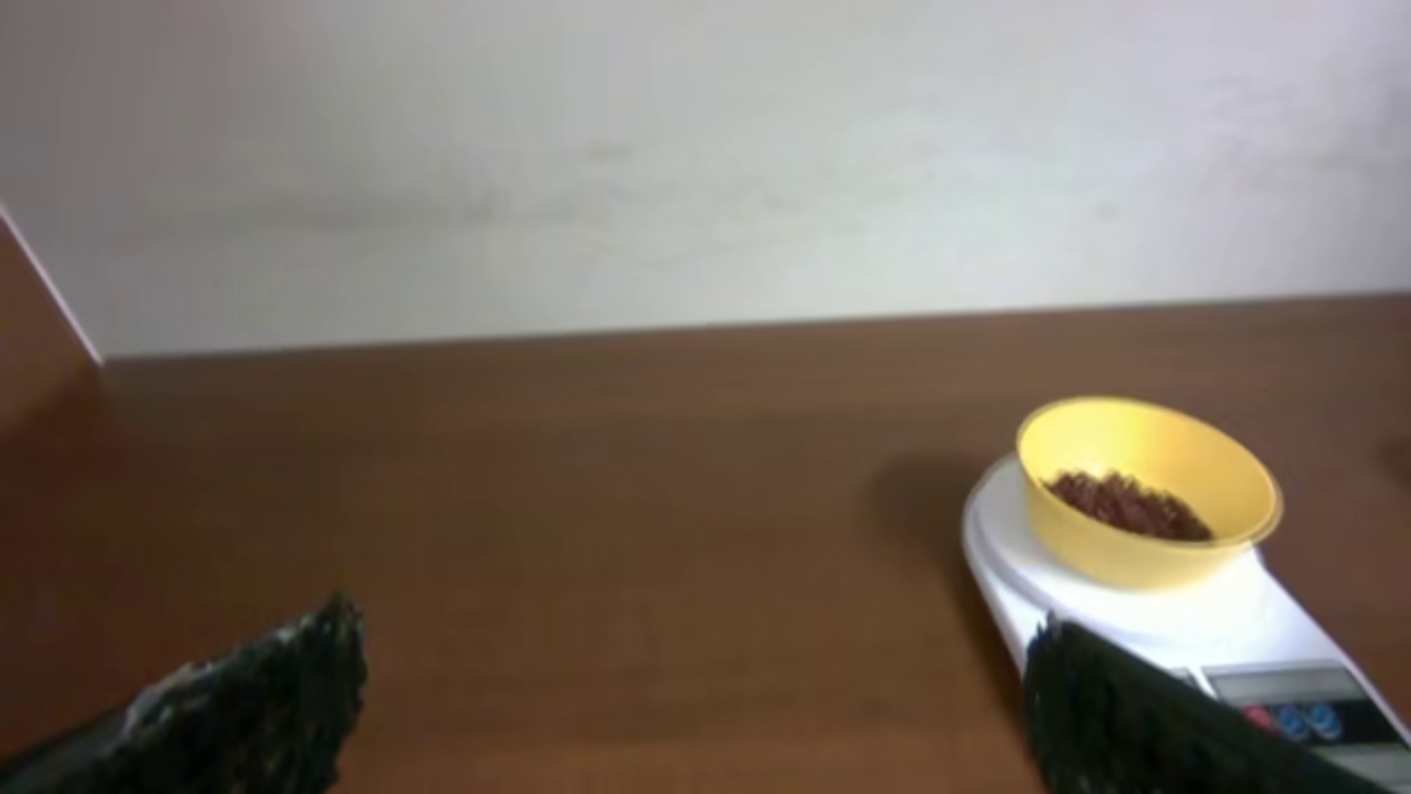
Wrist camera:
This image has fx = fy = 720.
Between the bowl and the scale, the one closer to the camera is the scale.
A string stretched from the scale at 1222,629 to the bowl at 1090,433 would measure 12cm.
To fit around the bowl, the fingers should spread 12cm.
